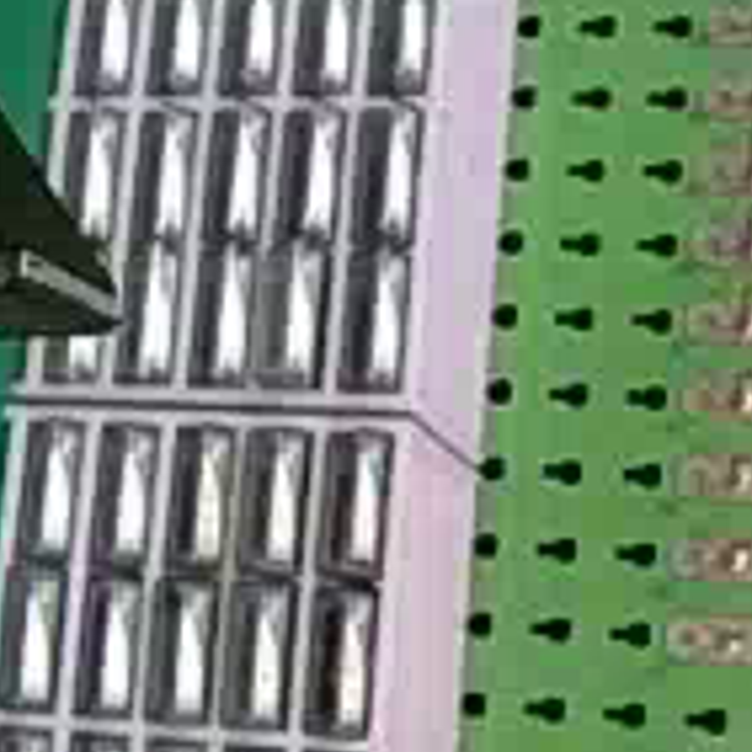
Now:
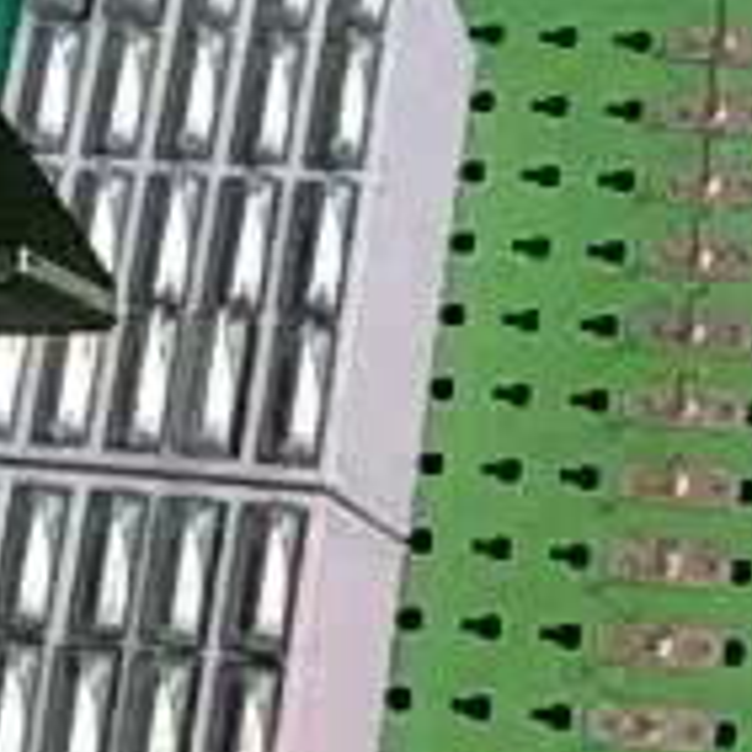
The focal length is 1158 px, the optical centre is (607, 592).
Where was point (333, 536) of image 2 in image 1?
[418, 460]
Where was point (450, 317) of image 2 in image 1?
[509, 245]
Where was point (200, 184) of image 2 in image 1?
[265, 118]
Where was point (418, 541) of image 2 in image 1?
[491, 468]
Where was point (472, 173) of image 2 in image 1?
[523, 99]
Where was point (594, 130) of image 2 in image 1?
[644, 49]
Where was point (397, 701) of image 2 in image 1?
[478, 627]
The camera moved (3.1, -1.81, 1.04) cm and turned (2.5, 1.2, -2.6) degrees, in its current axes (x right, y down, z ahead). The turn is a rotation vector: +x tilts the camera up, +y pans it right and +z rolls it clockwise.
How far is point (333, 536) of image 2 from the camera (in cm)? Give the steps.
In image 1: (418, 460)
Lens distortion: small
Corrected for the turn = (418, 460) rotated by (-2.5, -1.2, 2.6) degrees = (399, 502)
Disparity in x = 399 - 333 = 66 px
Pixels from centre = 399 - 607 = -208 px
Depth = (focal length * move right - pixels from centre * move ahead) / disparity = (1158 * 3.1 - (-208) * 1.04) / 66 = (3589.8 - (-216.32)) / 66 = 3806.12 / 66 = 57.7 cm
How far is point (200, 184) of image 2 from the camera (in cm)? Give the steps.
In image 1: (265, 118)
Lens distortion: small
Corrected for the turn = (265, 118) rotated by (-2.5, -1.2, 2.6) degrees = (265, 158)
Disparity in x = 265 - 200 = 65 px
Pixels from centre = 265 - 607 = -342 px
Depth = (focal length * move right - pixels from centre * move ahead) / disparity = (1158 * 3.1 - (-342) * 1.04) / 65 = (3589.8 - (-355.68)) / 65 = 3945.48 / 65 = 60.7 cm
